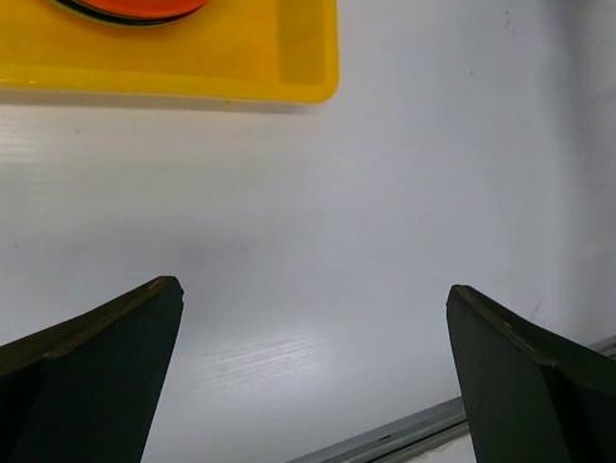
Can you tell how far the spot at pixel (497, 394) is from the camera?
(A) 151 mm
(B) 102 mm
B
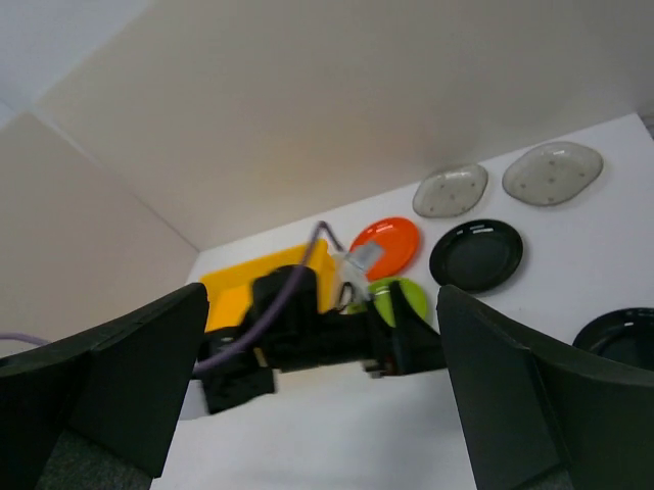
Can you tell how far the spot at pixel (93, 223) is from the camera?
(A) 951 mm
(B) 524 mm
A
